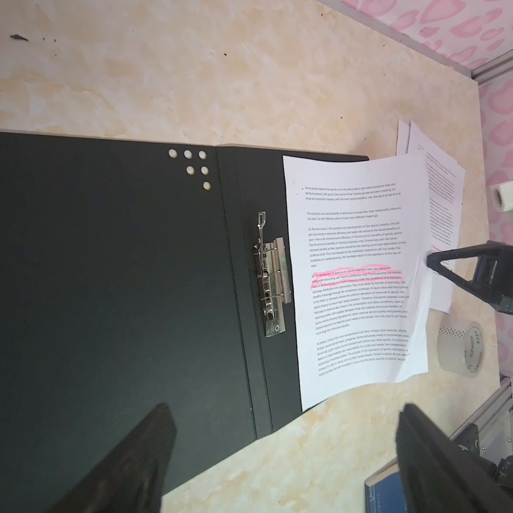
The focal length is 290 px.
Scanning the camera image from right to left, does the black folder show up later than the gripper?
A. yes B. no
A. yes
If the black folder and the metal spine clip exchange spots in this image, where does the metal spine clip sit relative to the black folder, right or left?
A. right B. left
B. left
